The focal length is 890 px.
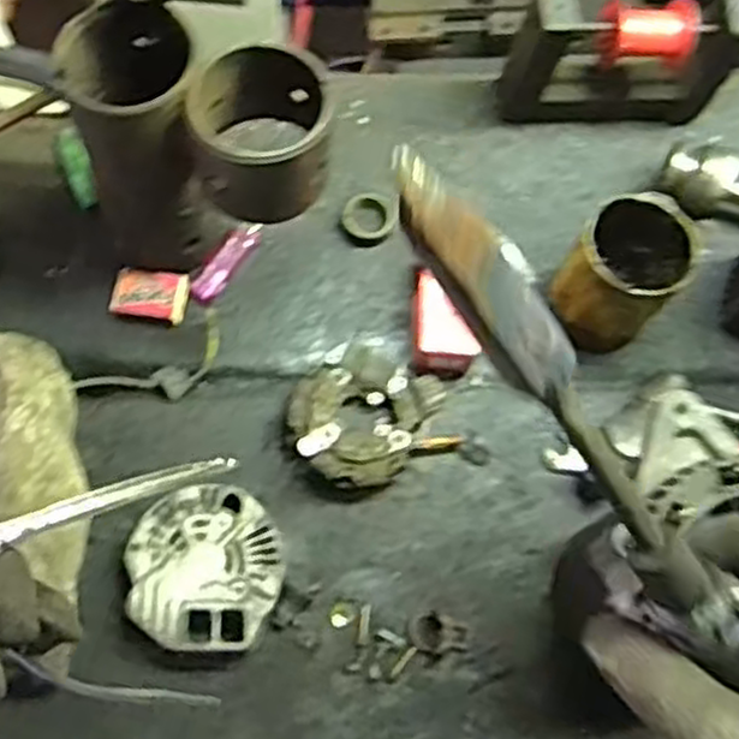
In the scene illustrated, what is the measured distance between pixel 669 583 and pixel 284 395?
404 millimetres

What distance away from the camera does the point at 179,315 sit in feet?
2.300

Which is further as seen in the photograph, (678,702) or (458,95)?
(458,95)

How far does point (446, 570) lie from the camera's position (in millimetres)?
668

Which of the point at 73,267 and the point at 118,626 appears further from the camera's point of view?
the point at 73,267

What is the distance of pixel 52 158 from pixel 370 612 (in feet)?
1.481

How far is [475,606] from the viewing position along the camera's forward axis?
0.661 m

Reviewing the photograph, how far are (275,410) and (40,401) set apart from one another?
18.2cm

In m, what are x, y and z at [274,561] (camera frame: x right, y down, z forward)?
(-0.068, 0.131, 0.635)

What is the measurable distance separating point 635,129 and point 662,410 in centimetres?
34.8

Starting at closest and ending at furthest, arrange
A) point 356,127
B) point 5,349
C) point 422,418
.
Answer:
point 5,349, point 422,418, point 356,127

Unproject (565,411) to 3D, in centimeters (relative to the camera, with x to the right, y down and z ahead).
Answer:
(6.1, 1.2, 29.9)

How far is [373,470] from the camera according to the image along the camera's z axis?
0.647m

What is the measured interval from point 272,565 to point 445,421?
167 mm

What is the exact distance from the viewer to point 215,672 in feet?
2.089

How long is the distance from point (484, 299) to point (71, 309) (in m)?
0.511

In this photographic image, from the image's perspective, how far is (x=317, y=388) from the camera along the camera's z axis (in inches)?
26.18

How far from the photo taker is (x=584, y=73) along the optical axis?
740 millimetres

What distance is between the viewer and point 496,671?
648mm

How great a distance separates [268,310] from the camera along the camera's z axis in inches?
28.20

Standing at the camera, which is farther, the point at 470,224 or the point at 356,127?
the point at 356,127

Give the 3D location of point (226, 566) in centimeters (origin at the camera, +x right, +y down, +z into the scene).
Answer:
(-10.0, 13.3, 62.6)

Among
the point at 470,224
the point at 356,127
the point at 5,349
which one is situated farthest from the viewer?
the point at 356,127
